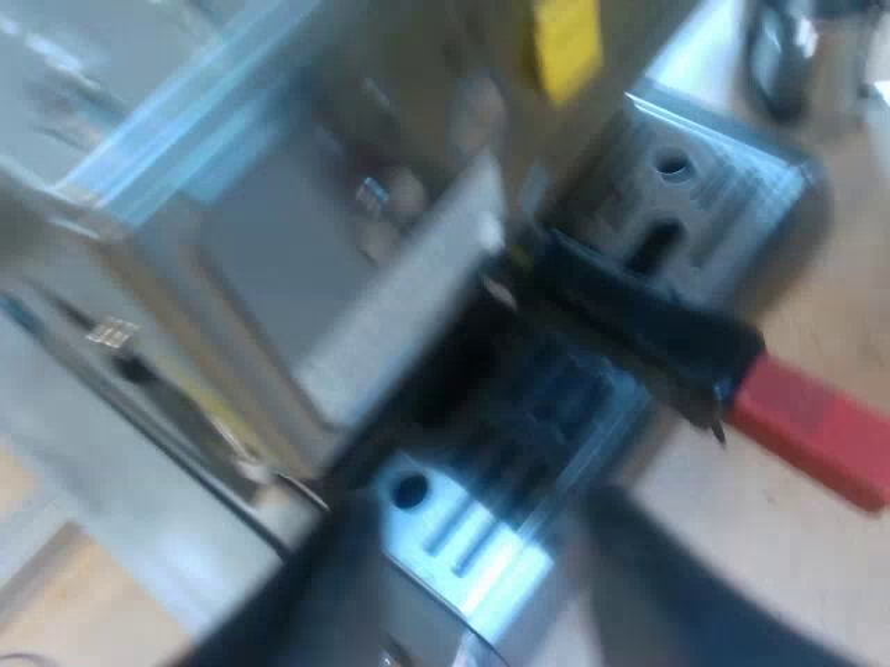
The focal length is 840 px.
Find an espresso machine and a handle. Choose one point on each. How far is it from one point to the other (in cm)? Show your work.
Espresso machine: pixel (280, 207), depth ≈ 15.1 cm
Handle: pixel (829, 437), depth ≈ 22.4 cm
Difference across the image ≈ 13.8 cm
Depth difference = 22.4 - 15.1 = 7.3 cm
Distance = sqrt(difference across the image^2 + depth difference^2) = sqrt(13.8^2 + 7.3^2) = 15.6 cm
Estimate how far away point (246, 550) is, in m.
0.388
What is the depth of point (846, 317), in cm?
45.4
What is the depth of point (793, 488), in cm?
41.5
